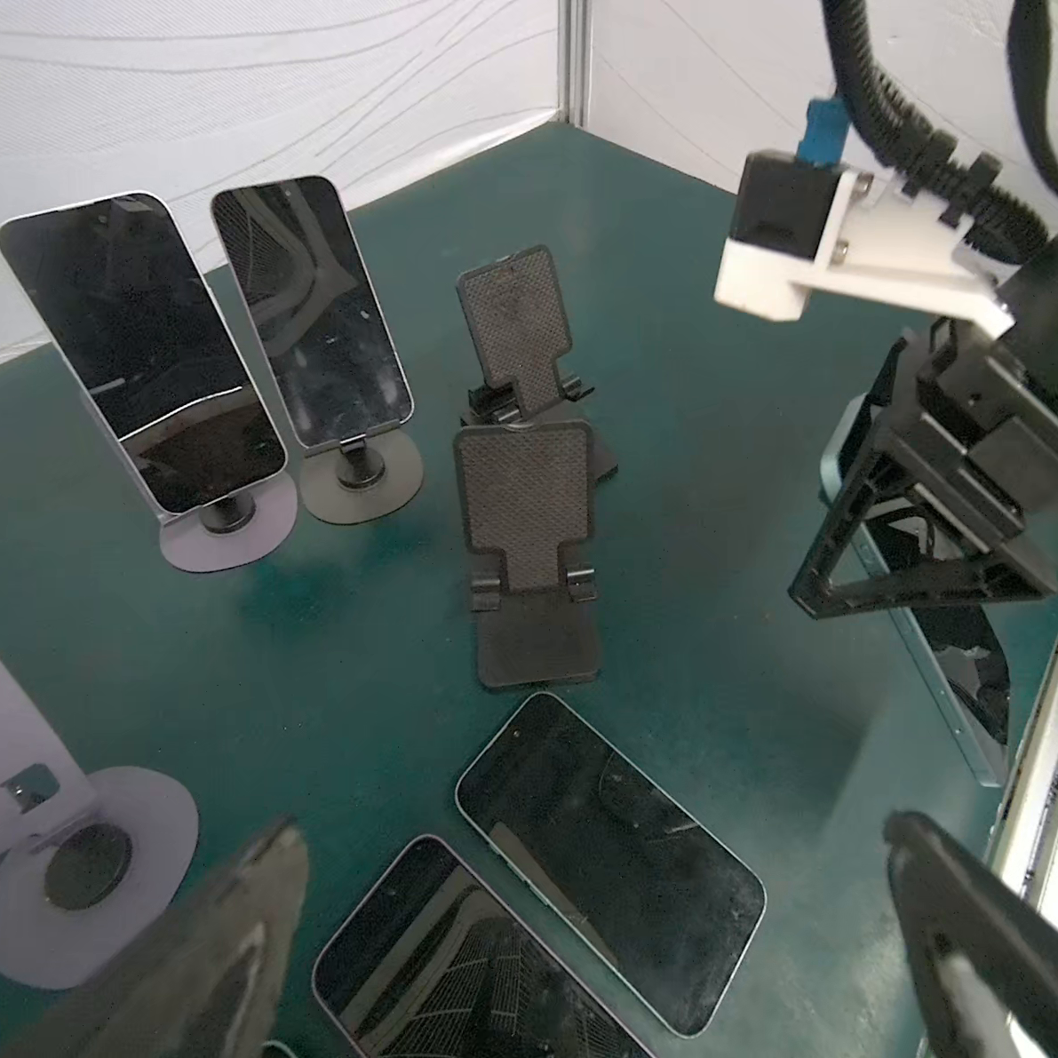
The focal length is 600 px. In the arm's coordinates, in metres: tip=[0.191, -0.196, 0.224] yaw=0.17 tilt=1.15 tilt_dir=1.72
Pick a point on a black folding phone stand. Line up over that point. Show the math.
Black folding phone stand: at (525, 482)
Where the gripper would land: (565, 971)
Gap right in the image ~ -0.026 m
Gap up in the image ~ 0.181 m
Image right, in the arm's axes = (cos(yaw), sin(yaw)) = (cos(0.17), sin(0.17)) = (0.986, 0.169)
Image up, in the arm's axes = (-sin(yaw), cos(yaw)) = (-0.169, 0.986)
Move = gap right * image right + gap up * image up = -0.026 * (0.986, 0.169) + 0.181 * (-0.169, 0.986) = (-0.056, 0.174) m
New position = tip + move = (0.191, -0.196) + (-0.056, 0.174) = (0.135, -0.022) m
Length of the move = sqrt((-0.056)**2 + 0.174**2) = 0.183 m
Lined up to begin with (within 0.02 m)? 0.183 >= 0.02, so no
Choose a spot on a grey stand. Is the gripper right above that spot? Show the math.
Grey stand: at (359, 479)
Where the gripper would land: (565, 971)
Gap right in the image ~ -0.147 m
Gap up in the image ~ 0.259 m
Image right, in the arm's axes = (cos(yaw), sin(yaw)) = (cos(0.17), sin(0.17)) = (0.986, 0.169)
Image up, in the arm's axes = (-sin(yaw), cos(yaw)) = (-0.169, 0.986)
Move = gap right * image right + gap up * image up = -0.147 * (0.986, 0.169) + 0.259 * (-0.169, 0.986) = (-0.189, 0.231) m
New position = tip + move = (0.191, -0.196) + (-0.189, 0.231) = (0.002, 0.035) m
Length of the move = sqrt((-0.189)**2 + 0.231**2) = 0.298 m
Lined up (within 0.02 m)? 0.298 >= 0.02, so no
